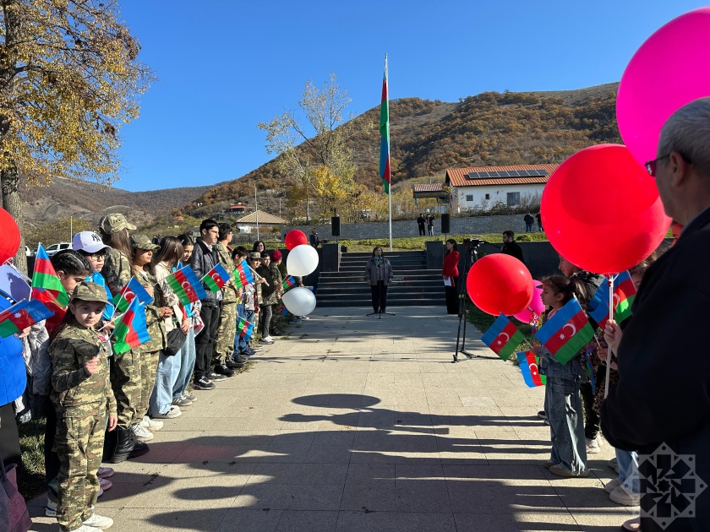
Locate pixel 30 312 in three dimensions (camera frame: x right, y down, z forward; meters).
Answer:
(-1.80, 0.26, 2.56)

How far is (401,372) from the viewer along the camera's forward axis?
20.9 feet

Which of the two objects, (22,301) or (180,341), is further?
(180,341)

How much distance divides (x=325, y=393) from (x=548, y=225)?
3490mm

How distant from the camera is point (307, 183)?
39.3m

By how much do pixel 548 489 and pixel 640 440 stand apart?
7.63 feet

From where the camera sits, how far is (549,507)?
2.95 meters

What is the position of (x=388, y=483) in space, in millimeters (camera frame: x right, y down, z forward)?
(237, 1543, 3270)

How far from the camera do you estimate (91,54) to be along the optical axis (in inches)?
455

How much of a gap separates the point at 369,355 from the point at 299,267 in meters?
2.03

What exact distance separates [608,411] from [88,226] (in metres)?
41.9

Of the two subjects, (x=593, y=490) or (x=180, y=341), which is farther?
(x=180, y=341)

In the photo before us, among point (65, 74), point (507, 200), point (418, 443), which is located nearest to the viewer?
point (418, 443)

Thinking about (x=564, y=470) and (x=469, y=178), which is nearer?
(x=564, y=470)

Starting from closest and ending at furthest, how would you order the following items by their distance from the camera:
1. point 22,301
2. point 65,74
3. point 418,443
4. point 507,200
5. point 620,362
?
point 620,362 < point 22,301 < point 418,443 < point 65,74 < point 507,200

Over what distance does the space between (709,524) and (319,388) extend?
482cm

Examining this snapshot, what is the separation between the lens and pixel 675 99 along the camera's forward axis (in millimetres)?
2113

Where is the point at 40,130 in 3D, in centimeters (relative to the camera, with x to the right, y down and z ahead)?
(-743, -320, 1088)

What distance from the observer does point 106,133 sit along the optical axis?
12336 millimetres

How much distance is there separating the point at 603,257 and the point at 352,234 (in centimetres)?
2905

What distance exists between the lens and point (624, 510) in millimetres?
2902

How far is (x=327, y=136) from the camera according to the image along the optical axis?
42.3 m

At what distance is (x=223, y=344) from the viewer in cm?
628
